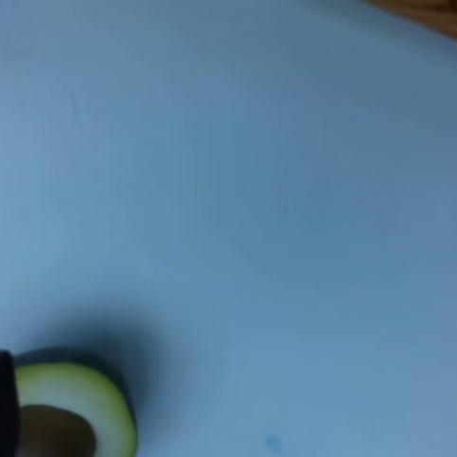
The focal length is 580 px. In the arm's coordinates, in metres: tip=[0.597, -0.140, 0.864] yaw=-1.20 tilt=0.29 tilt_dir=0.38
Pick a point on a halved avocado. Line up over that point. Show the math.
Halved avocado: at (76, 413)
Where the gripper would land: (226, 269)
Offset right in the picture ≈ -0.053 m
Offset up in the picture ≈ -0.046 m
Picture right, in the arm's axes = (cos(yaw), sin(yaw)) = (cos(-1.20), sin(-1.20)) = (0.362, -0.932)
Picture up, in the arm's axes = (-sin(yaw), cos(yaw)) = (0.932, 0.362)
Move = offset right × picture right + offset up × picture up = -0.053 × (0.362, -0.932) + (-0.046) × (0.932, 0.362) = (-0.062, 0.033) m
New position = tip + move = (0.597, -0.140) + (-0.062, 0.033) = (0.535, -0.107) m
Length of the move = √((-0.062)² + 0.033²) = 0.070 m
Already lined up (within 0.02 m)? 0.070 ≥ 0.02, so no
